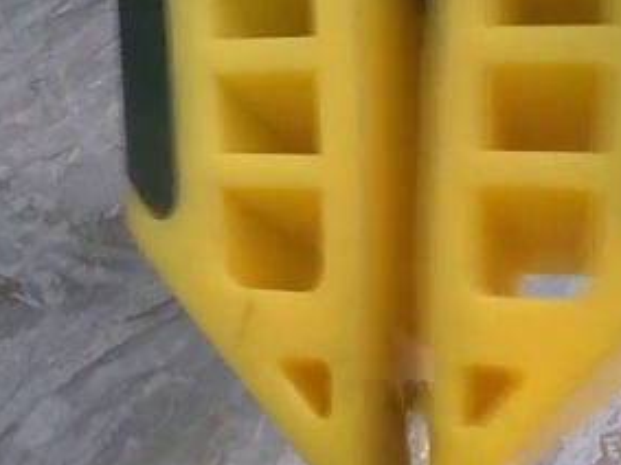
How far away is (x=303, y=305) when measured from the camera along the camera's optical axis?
3.25 inches

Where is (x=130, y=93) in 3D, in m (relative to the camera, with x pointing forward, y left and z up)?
(0.089, 0.018, 0.014)

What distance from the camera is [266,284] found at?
89 millimetres

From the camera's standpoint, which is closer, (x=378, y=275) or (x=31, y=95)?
(x=378, y=275)

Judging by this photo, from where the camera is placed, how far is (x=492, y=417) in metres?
0.077

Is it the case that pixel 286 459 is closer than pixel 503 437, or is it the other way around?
pixel 503 437

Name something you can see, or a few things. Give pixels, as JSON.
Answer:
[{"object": "keyring", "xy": [420, 459]}]

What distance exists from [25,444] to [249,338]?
0.851 feet

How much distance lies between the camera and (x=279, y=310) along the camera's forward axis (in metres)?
0.084

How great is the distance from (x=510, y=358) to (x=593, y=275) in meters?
0.011

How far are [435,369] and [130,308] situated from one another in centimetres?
29.9

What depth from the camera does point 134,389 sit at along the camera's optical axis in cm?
33.0

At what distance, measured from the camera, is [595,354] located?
73 millimetres

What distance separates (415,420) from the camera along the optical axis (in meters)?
0.085

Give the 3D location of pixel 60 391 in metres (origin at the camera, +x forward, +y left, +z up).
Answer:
(0.334, 0.093, -0.060)

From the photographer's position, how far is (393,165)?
0.085m

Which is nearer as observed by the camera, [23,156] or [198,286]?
[198,286]

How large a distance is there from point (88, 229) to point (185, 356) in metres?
0.102
